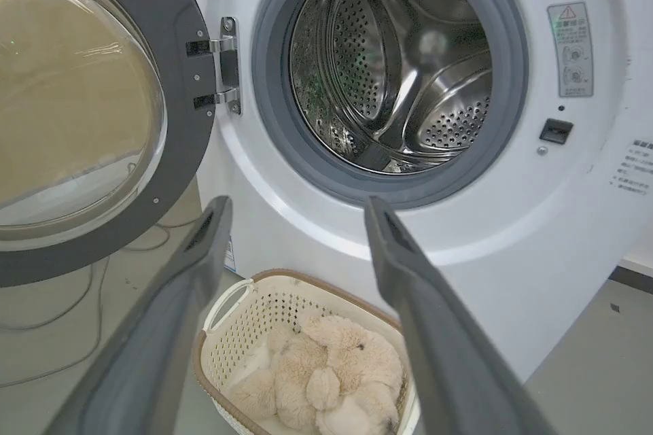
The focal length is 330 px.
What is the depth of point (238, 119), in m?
0.545
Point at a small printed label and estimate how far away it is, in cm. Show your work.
Position in the image: (569, 18)
Edge pixels: (566, 4), (579, 97)
Span in pixels = √((579 − 566)² + (97 − 4)²) = 94 px
Actual span ≈ 8.1 cm
Distance from the camera = focal length × actual span ÷ span in pixels = 330 × 8.1 ÷ 94 = 28.4 cm
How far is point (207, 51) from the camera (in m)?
0.454
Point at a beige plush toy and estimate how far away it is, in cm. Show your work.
Position in the image: (328, 386)
Edge pixels: (259, 369), (401, 381)
Span in pixels = √((401 − 259)² + (381 − 369)²) = 143 px
Actual span ≈ 21.0 cm
Distance from the camera = focal length × actual span ÷ span in pixels = 330 × 21.0 ÷ 143 = 48.5 cm
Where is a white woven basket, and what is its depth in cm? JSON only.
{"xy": [283, 293], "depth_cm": 60.7}
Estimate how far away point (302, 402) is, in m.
0.465
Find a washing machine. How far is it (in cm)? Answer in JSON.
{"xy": [475, 82], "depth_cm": 65.8}
